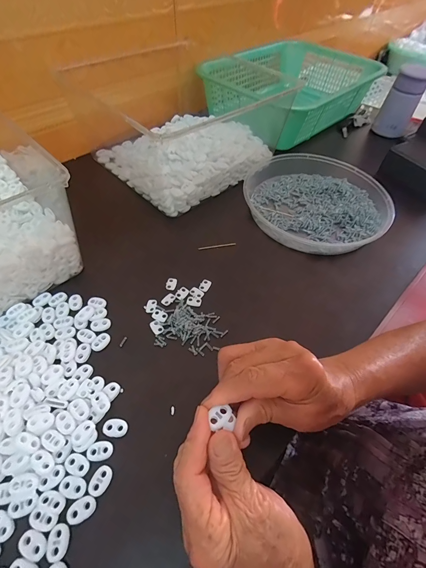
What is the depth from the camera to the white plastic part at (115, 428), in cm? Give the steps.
Opposite edges: (102, 428), (128, 428)
True size across the view ~ 2.5 cm
Size in pixels = 128 - 102 = 26 px
Focal length ~ 290 px
Distance from the camera = focal length * true size / size in pixels = 290 * 2.5 / 26 = 27.9 cm
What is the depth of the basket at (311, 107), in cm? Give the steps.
Opposite edges: (209, 114), (385, 67)
True size across the view ~ 42.2 cm
Size in pixels = sqrt((385 - 209)**2 + (114 - 67)**2) = 182 px
Distance from the camera = focal length * true size / size in pixels = 290 * 42.2 / 182 = 67.2 cm
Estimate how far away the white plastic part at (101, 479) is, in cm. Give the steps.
Opposite edges: (109, 466), (92, 496)
True size across the view ~ 3.0 cm
Size in pixels = sqrt((109 - 92)**2 + (496 - 466)**2) = 34 px
Distance from the camera = focal length * true size / size in pixels = 290 * 3.0 / 34 = 25.6 cm
